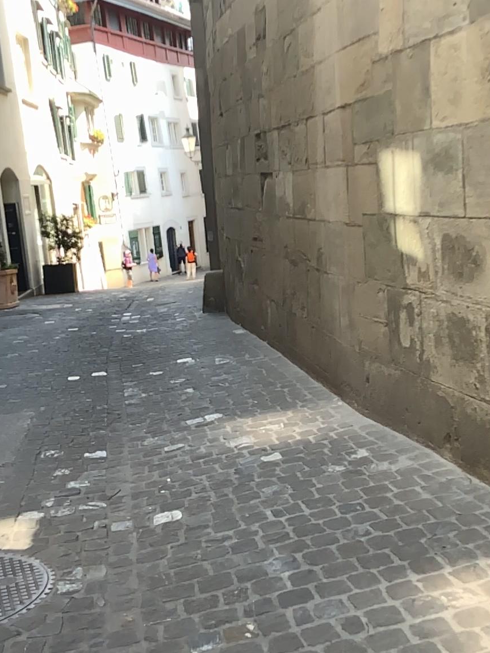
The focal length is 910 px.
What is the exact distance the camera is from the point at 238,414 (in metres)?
4.99

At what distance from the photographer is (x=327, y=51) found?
466 centimetres

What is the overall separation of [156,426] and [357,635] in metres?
2.58

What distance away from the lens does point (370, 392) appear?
4512 mm

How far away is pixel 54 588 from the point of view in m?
3.09

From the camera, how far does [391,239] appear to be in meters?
4.08

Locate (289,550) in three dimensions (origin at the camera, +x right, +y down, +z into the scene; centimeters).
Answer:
(15, 76, 312)

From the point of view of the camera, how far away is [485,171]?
324 centimetres

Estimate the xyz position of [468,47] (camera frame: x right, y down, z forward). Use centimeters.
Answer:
(81, -102, 324)

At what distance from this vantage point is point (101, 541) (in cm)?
345

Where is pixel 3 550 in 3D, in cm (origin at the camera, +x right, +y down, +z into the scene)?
(-89, 82, 346)

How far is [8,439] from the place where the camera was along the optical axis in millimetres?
4974

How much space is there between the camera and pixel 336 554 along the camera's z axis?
3.03 metres

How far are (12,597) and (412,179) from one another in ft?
7.30
